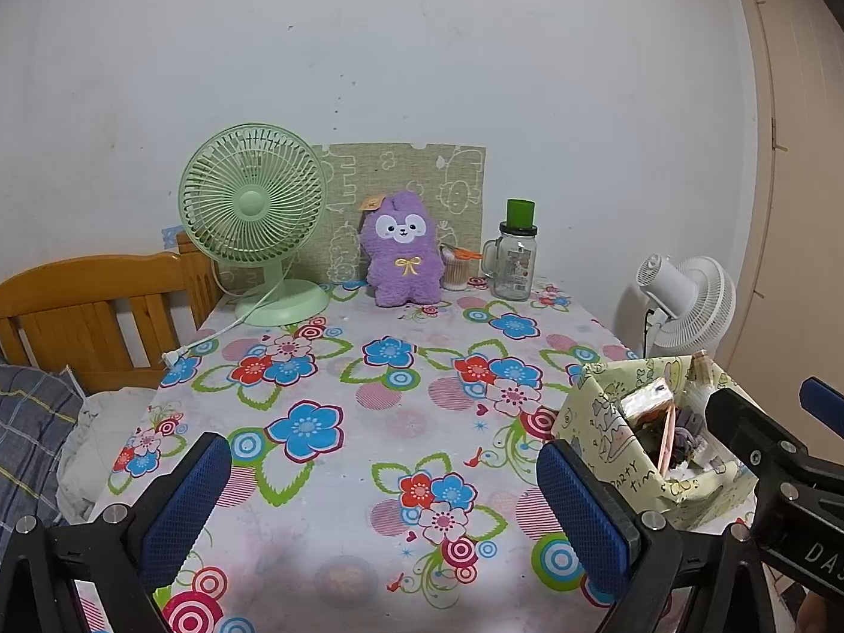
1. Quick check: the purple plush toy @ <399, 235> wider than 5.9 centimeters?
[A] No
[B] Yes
[B] Yes
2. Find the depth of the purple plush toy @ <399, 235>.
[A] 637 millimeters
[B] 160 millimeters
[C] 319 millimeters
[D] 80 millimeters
[A] 637 millimeters
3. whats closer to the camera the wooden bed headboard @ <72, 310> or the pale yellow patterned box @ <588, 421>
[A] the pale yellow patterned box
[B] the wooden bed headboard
[A] the pale yellow patterned box
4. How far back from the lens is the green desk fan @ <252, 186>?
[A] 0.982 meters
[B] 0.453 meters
[B] 0.453 meters
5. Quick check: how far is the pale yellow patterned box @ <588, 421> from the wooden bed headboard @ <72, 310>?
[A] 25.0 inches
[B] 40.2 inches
[B] 40.2 inches
